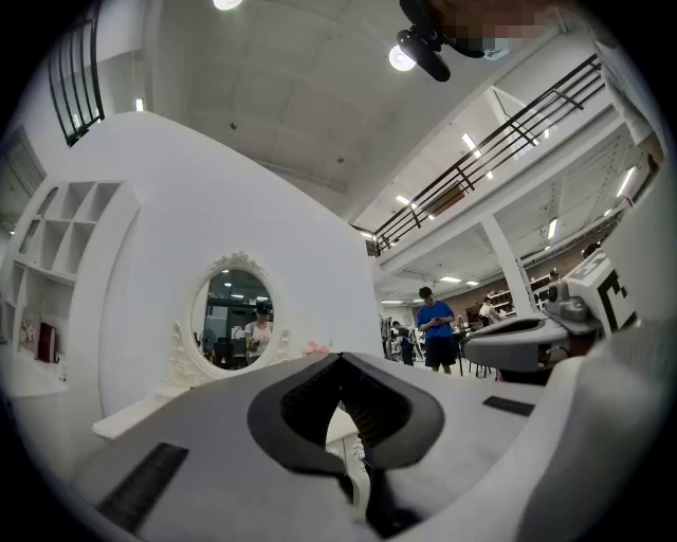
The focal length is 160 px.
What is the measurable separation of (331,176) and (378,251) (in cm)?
279.1

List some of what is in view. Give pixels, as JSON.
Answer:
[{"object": "mirror", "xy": [234, 319]}]

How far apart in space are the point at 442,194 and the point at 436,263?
5.614 feet

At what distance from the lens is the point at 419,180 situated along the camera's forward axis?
13.608 feet

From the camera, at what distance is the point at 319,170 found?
442.6cm

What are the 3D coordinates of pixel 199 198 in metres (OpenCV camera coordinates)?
(-1.032, -0.533, 0.894)

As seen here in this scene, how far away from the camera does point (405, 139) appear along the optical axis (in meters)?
3.301

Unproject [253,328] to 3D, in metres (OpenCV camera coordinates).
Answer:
(-0.498, 0.336, 0.829)

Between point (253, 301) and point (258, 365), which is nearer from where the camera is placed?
point (258, 365)

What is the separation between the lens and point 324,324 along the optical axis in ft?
3.381

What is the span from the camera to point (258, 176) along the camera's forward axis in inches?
48.91

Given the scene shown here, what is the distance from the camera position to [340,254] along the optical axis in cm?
133.9

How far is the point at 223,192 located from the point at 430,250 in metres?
3.384

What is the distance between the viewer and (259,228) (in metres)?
1.061

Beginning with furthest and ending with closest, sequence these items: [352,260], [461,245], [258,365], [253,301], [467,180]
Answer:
1. [461,245]
2. [467,180]
3. [352,260]
4. [253,301]
5. [258,365]

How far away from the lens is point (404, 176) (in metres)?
4.100

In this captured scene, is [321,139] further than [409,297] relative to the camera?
No

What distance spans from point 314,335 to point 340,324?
20.3cm
